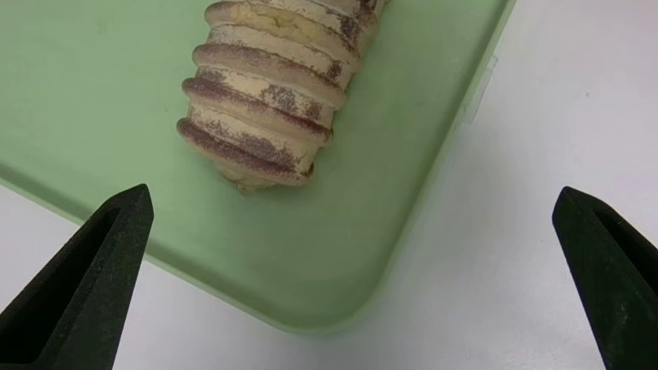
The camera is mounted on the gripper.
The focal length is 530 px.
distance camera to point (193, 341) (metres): 0.23
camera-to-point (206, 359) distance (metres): 0.23
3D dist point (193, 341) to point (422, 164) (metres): 0.13
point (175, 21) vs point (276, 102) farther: point (175, 21)
